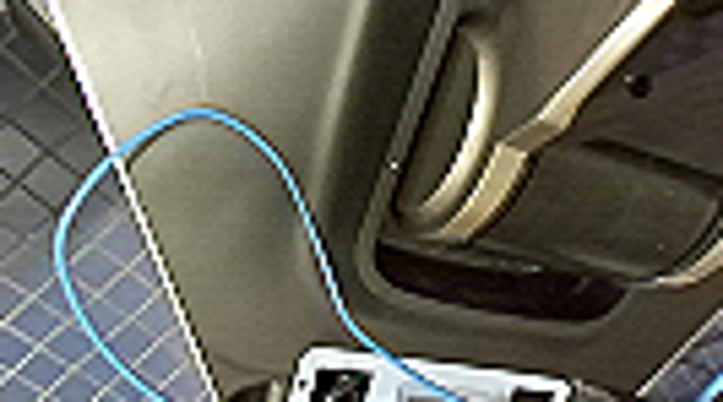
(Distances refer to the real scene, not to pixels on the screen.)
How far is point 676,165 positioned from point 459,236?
113mm

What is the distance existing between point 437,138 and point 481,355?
7.24 inches

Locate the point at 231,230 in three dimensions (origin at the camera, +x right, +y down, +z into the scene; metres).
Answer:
(-0.078, 0.018, 0.285)

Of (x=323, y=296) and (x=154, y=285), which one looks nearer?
(x=323, y=296)

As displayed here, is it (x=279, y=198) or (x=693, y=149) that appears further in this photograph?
(x=279, y=198)

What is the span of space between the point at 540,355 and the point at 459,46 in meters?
0.246

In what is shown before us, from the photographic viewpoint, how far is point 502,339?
0.357 metres

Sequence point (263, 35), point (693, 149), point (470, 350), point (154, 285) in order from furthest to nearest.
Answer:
point (154, 285) > point (470, 350) > point (263, 35) > point (693, 149)

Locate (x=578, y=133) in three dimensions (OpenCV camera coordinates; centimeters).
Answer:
(9.0, -2.8, 20.5)

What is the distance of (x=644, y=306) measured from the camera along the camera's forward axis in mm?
388

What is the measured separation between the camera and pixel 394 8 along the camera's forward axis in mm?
275

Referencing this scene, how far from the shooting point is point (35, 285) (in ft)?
1.904

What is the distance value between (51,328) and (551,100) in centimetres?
65.7

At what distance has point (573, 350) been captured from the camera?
378 mm

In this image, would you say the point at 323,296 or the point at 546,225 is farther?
the point at 323,296

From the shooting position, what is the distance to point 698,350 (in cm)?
95.0

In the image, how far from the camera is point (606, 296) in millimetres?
359

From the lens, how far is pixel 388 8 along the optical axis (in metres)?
0.276

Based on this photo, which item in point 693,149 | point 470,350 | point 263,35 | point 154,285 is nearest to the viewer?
point 693,149

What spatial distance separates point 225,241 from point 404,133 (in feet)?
0.403

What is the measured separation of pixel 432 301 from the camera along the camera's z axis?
0.307m

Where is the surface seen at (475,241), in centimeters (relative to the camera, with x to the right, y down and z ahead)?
(5.9, 2.1, 25.5)

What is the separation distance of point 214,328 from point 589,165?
0.230 meters
